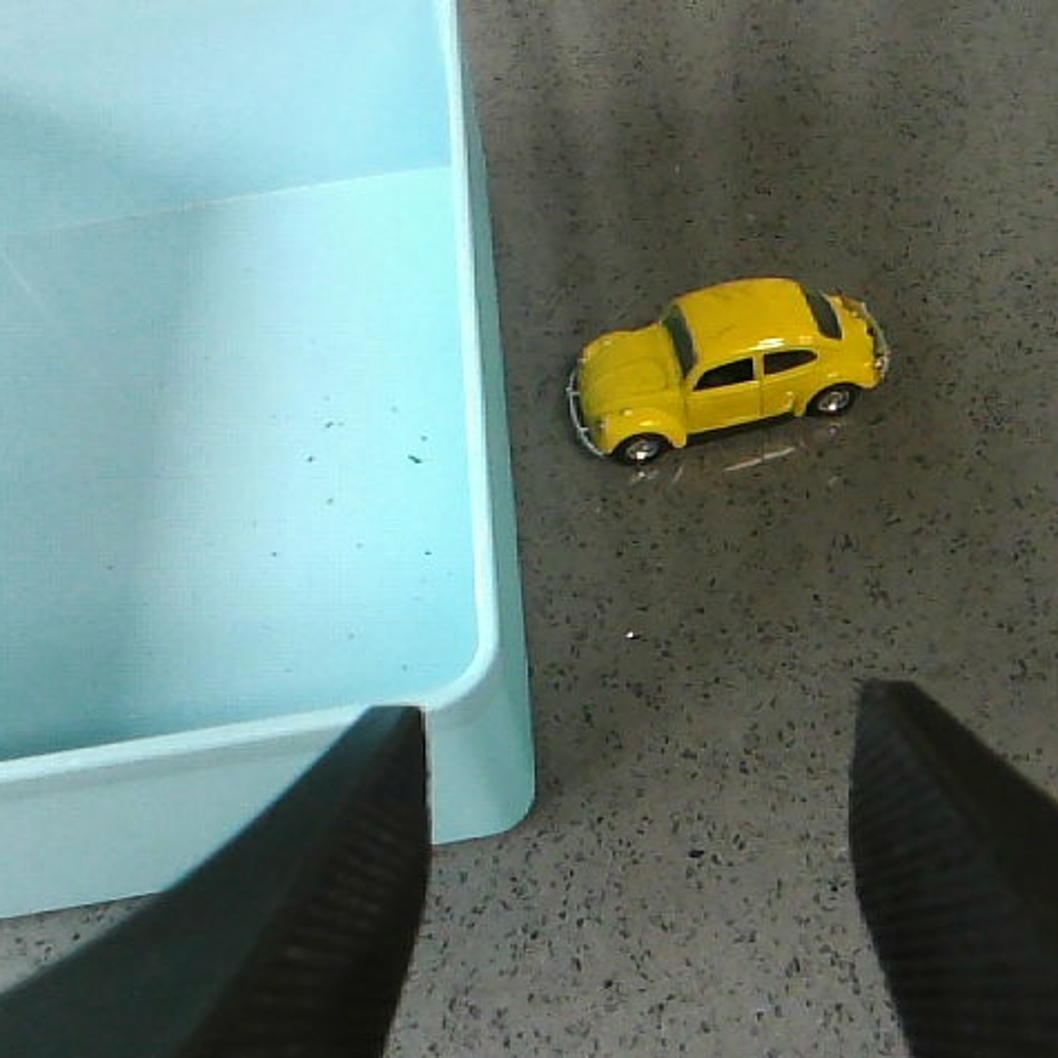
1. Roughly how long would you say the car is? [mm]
Approximately 111 mm.
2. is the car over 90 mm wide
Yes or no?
no
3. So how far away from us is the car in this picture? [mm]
358 mm or so.
